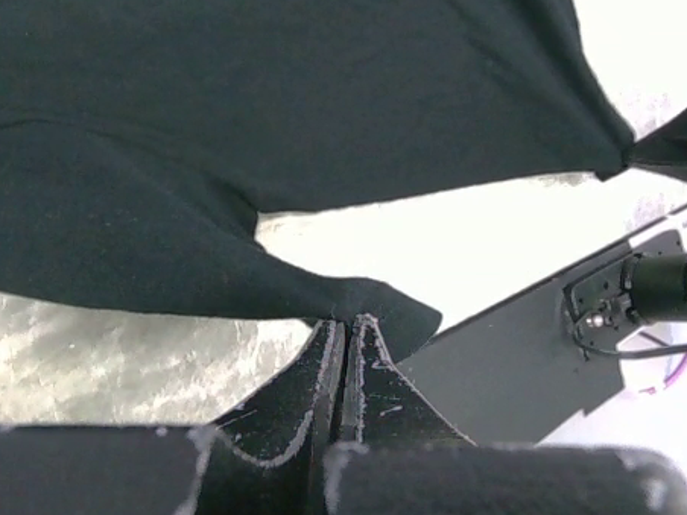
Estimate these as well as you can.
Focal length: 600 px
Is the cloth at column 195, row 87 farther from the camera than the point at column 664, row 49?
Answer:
no
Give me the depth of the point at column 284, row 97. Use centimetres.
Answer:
37.3 centimetres, roughly.
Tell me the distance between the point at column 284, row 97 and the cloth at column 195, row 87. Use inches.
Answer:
2.2 inches
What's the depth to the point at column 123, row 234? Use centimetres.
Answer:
Looks like 29.4 centimetres.
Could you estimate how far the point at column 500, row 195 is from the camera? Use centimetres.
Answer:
Close to 47.4 centimetres.
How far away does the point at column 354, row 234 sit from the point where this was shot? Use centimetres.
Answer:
The point at column 354, row 234 sits about 39.5 centimetres away.
